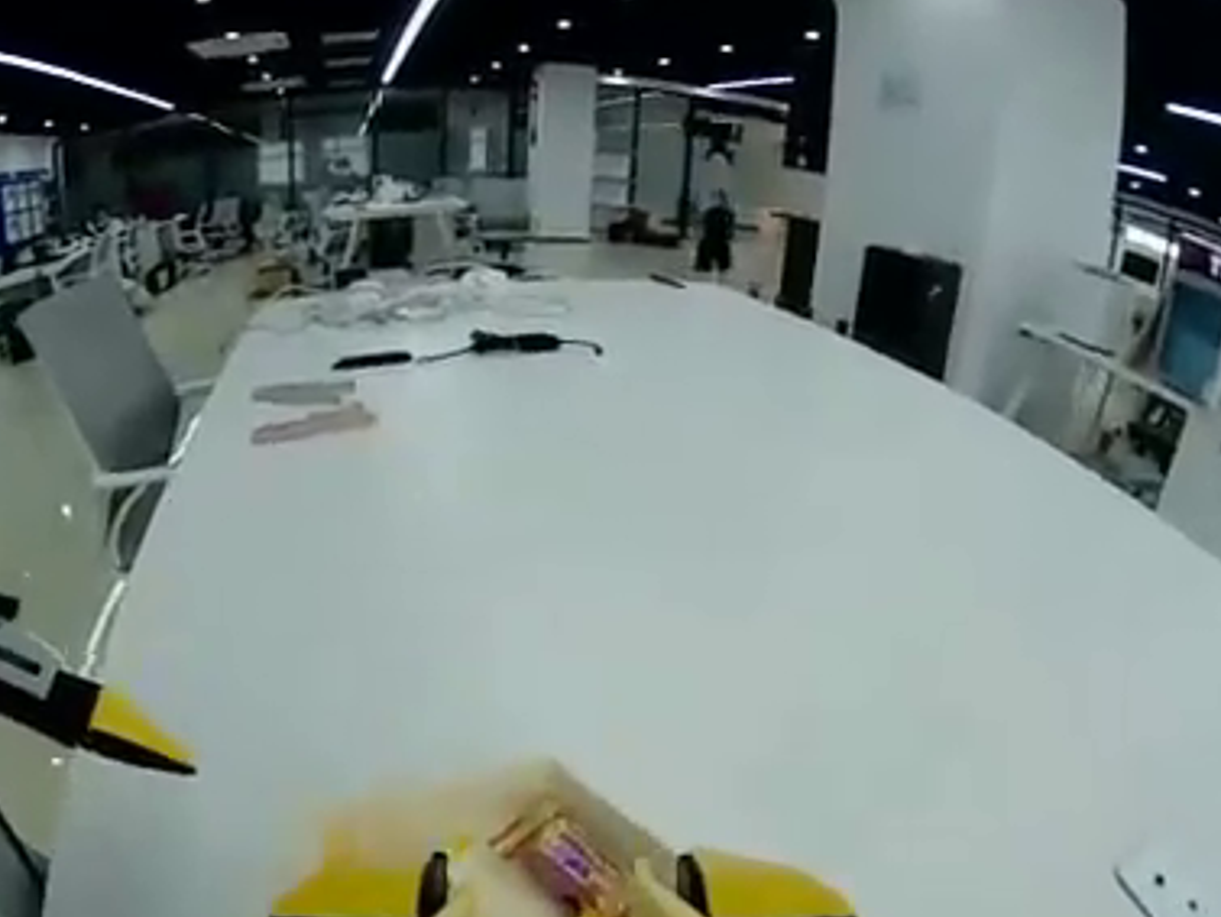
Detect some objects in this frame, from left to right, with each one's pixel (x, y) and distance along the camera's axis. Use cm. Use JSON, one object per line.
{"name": "gray office chair", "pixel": [85, 335], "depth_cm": 109.8}
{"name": "black monitor", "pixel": [390, 241], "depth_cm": 467.8}
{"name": "black monitor", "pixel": [905, 306], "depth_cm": 231.1}

